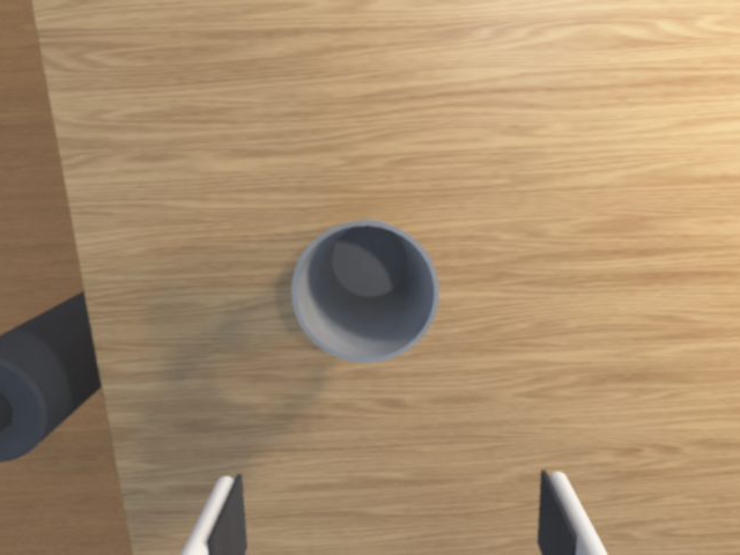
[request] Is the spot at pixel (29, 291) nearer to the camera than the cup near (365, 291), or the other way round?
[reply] the cup near (365, 291)
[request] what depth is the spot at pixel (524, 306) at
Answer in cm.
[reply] roughly 45.4 cm
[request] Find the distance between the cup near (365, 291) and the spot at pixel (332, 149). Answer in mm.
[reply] roughly 108 mm
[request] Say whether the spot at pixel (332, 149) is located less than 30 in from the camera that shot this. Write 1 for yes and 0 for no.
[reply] 1
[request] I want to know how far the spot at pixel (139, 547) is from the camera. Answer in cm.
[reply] roughly 51.4 cm
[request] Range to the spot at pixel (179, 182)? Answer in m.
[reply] roughly 0.438 m
